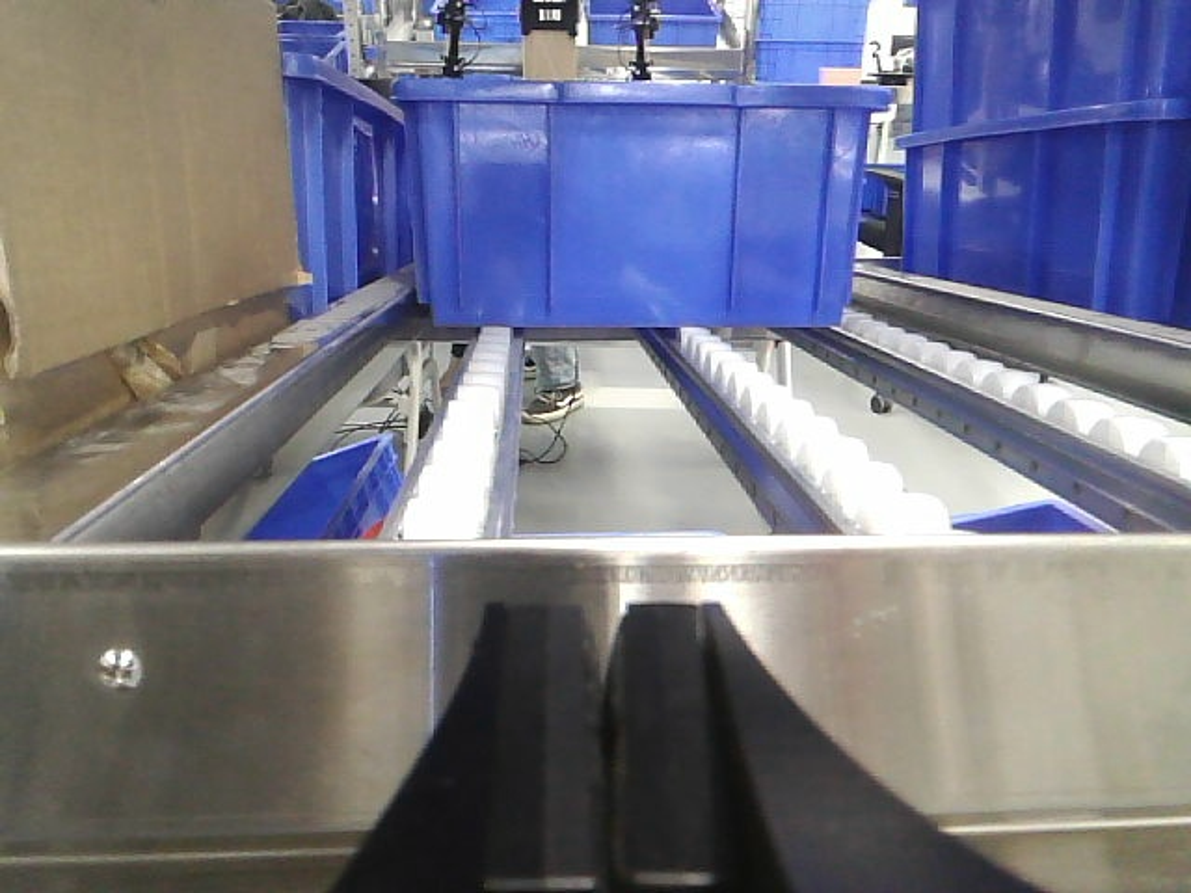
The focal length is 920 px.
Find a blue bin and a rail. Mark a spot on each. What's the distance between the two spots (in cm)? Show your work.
Blue bin: pixel (633, 196), depth: about 67.8 cm
Rail: pixel (244, 689), depth: about 20.2 cm
Offset in the image plane: about 24.5 cm
Depth offset = 67.8 - 20.2 = 47.6 cm
Straight-line distance = sqrt(offset in the image plane^2 + depth offset^2) = sqrt(24.5^2 + 47.6^2) = 53.5 cm
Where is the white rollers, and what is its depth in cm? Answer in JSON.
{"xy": [466, 466], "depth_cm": 34.4}
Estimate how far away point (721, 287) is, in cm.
71.7
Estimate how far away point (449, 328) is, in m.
0.740
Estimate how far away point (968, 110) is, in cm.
80.0
